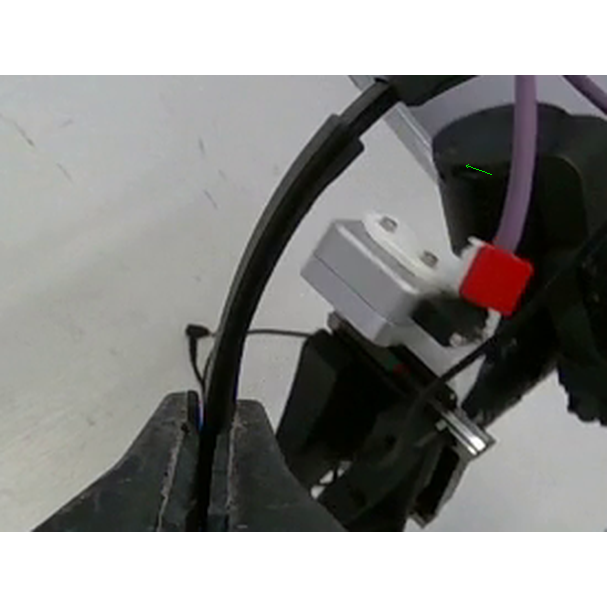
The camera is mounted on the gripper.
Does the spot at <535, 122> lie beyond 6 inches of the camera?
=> yes
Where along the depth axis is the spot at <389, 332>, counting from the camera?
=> It's roughly 11.5 inches from the lens.
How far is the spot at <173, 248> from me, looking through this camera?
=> 23.1 inches from the camera.
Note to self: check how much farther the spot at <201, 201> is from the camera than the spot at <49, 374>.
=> It's 3.9 inches deeper.
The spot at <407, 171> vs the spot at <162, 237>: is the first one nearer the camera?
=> no
